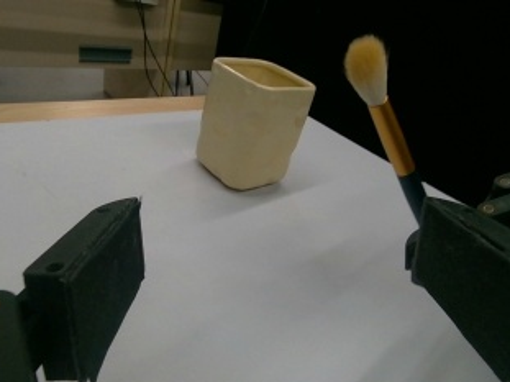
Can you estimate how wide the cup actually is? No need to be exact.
10 centimeters.
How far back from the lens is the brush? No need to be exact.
10 centimeters.
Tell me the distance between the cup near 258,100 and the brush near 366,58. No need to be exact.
20 centimeters.
